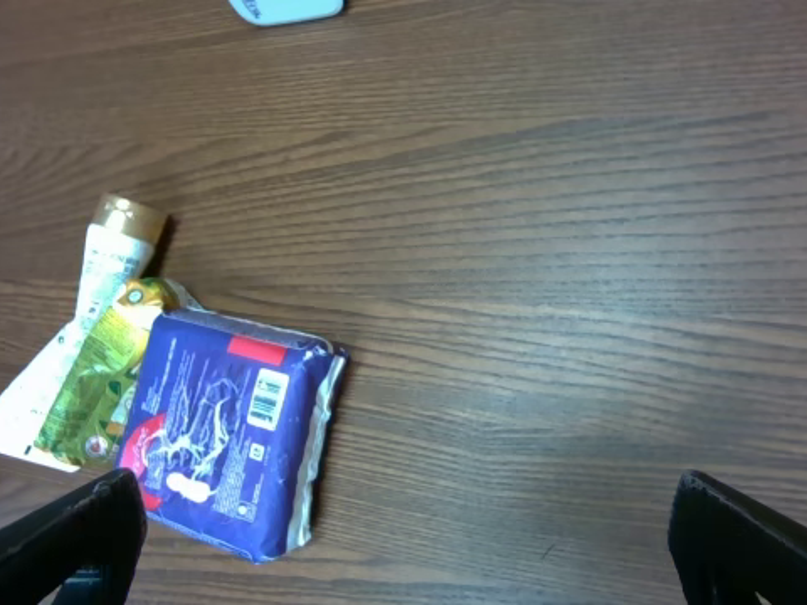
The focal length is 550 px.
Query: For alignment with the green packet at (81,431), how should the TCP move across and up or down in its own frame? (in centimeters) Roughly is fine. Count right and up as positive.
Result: [-21, -16]
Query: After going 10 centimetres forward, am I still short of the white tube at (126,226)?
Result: Yes
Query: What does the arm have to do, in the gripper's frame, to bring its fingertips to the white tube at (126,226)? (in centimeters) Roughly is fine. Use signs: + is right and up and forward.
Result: [-20, -4, 30]
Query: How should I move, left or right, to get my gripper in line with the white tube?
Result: left
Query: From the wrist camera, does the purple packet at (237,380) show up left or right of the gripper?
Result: left
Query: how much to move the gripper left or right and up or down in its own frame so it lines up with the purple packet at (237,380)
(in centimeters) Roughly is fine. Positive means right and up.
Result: [-10, -11]
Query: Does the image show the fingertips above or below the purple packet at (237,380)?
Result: Below
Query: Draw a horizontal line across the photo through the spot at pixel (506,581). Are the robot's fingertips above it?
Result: Yes
